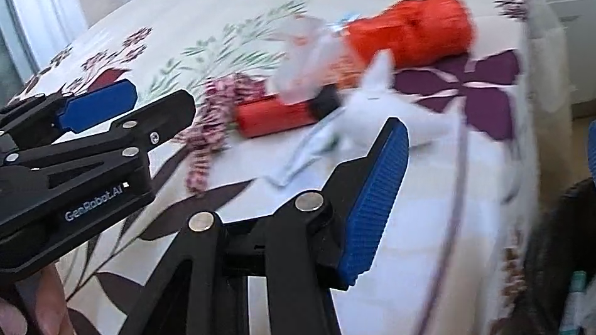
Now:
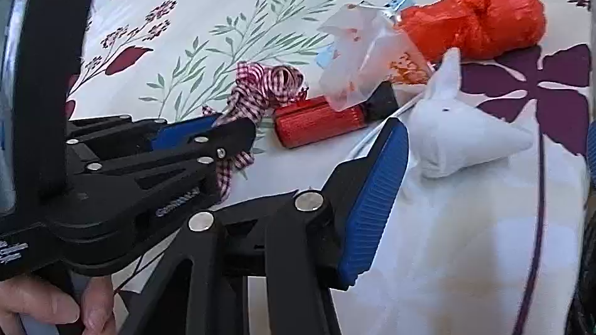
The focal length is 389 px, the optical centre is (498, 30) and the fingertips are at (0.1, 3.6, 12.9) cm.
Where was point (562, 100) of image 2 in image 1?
[487, 96]
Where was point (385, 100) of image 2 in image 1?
[330, 99]
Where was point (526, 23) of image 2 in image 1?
[454, 30]
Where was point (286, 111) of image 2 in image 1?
[245, 110]
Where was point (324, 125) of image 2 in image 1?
[276, 120]
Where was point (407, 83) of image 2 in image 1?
[351, 86]
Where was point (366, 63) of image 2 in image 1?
[311, 65]
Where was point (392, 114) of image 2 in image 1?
[335, 110]
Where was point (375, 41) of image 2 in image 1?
[320, 46]
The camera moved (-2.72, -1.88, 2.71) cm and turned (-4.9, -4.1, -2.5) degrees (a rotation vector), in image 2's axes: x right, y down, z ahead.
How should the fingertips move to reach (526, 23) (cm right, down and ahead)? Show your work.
Match in image 1: (454, 30)
Lens distortion: small
Corrected for the turn = (454, 30) rotated by (4.9, 4.1, 2.5) degrees = (483, -5)
Parallax in x = 483 − 526 = -43 px
Pixels from centre = 483 − 498 = -15 px
Depth = (focal length × move right − pixels from centre × move ahead) ÷ parallax = (389 × (-2.72) − (-15) × 2.71) ÷ (-43) = (-1058.08 − (-40.65)) ÷ (-43) = -1017.43 ÷ (-43) = 23.7 cm
Right of the camera = (x − centre x) × depth ÷ focal length = (526 − 498) × 23.7 ÷ 389 = 1.7 cm
Down from the camera = (y − centre y) × depth ÷ focal length = (23 − 30) × 23.7 ÷ 389 = -0.4 cm
From the fingertips = (right, down, depth) − fingertips = (1.7, -0.4, 23.7) − (0.1, 3.6, 12.9) = (1.6, -4.0, 10.8) cm
Between the fingers? no
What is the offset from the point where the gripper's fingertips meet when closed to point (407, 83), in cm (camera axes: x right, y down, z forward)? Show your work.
Match in image 1: (351, 86)
Lens distortion: small
Corrected for the turn = (351, 86) rotated by (4.9, 4.1, 2.5) degrees = (382, 46)
Parallax in y = 46 − 83 = -37 px
Pixels from centre = 46 − 30 = 16 px
Depth = (focal length × move down − pixels from centre × move ahead) ÷ parallax = (389 × (-1.88) − 16 × 2.71) ÷ (-37) = (-731.32 − 43.36) ÷ (-37) = -774.68 ÷ (-37) = 20.9 cm
Right of the camera = (x − centre x) × depth ÷ focal length = (407 − 498) × 20.9 ÷ 389 = -4.9 cm
Down from the camera = (y − centre y) × depth ÷ focal length = (83 − 30) × 20.9 ÷ 389 = 2.8 cm
From the fingertips = (right, down, depth) − fingertips = (-4.9, 2.8, 20.9) − (0.1, 3.6, 12.9) = (-5.0, -0.8, 8.0) cm
Between the fingers? no
